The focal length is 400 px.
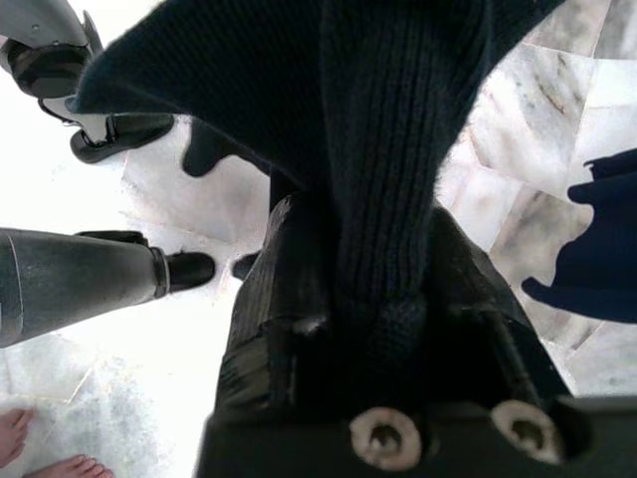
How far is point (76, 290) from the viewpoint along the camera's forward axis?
29.0 cm

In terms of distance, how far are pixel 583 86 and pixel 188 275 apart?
95.2 centimetres

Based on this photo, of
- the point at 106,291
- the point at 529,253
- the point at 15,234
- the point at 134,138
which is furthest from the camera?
the point at 529,253

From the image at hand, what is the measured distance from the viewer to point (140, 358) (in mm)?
731

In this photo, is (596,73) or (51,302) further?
(596,73)

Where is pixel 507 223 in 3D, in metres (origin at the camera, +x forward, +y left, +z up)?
(0.868, -0.406, 0.019)

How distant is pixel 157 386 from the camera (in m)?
0.732

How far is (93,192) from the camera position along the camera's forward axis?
2.429 ft

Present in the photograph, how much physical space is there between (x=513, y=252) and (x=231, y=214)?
1.962ft

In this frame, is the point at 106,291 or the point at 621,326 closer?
the point at 106,291

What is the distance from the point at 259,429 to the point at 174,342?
2.454ft

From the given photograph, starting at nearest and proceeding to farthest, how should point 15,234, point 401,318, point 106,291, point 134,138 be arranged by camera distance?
1. point 401,318
2. point 15,234
3. point 106,291
4. point 134,138

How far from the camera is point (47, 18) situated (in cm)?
33.3

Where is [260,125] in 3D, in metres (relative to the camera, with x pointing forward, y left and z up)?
(0.076, 0.011, 0.020)

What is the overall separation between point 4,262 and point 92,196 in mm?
554

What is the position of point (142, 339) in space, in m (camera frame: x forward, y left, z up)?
(0.733, 0.322, -0.195)

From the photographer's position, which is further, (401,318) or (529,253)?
(529,253)

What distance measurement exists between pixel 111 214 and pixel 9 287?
0.540 metres

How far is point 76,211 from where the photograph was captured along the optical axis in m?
0.735

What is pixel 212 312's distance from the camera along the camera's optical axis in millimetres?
751

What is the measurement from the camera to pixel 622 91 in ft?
3.045

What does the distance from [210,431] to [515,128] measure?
3.204ft

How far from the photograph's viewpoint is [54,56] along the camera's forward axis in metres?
0.365
